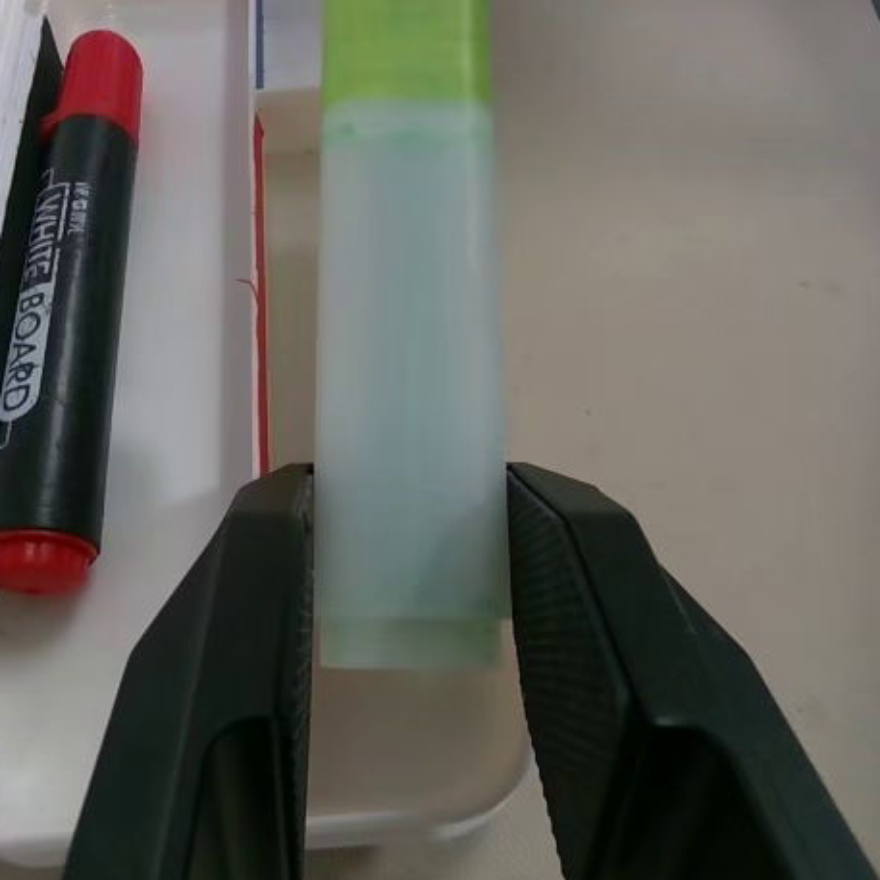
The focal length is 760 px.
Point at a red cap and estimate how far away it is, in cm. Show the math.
Pixel: (101, 85)
Opposite edges: (65, 83), (140, 87)
Size in pixels = √((140 − 65)² + (87 − 83)²) = 75 px
Actual size ≈ 1.5 cm
Depth = focal length × actual size / size in pixels = 760 × 1.5 / 75 = 15.2 cm
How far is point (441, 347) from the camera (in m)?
0.102
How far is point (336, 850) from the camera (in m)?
0.092
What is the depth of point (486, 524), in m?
0.097
